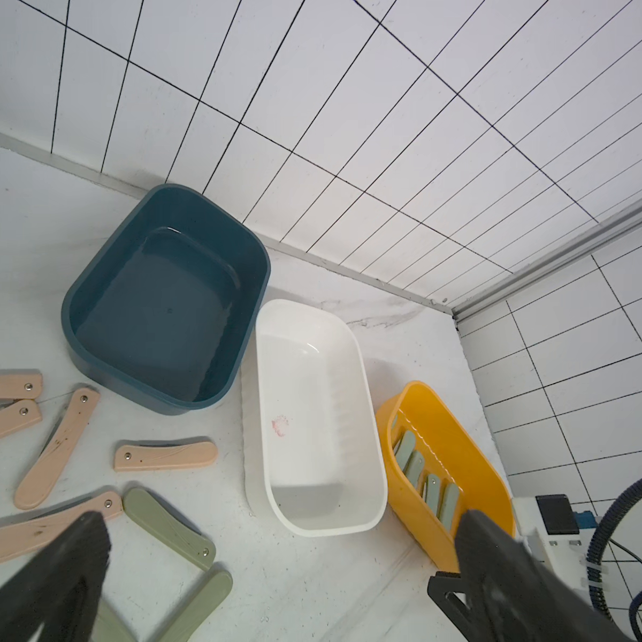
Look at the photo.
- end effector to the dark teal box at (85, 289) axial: 24.2 centimeters
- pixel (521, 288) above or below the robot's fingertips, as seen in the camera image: above
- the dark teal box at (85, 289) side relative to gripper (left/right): left
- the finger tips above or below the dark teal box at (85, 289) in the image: below
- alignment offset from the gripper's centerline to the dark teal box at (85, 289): left: 17.0 centimeters, down: 3.4 centimeters
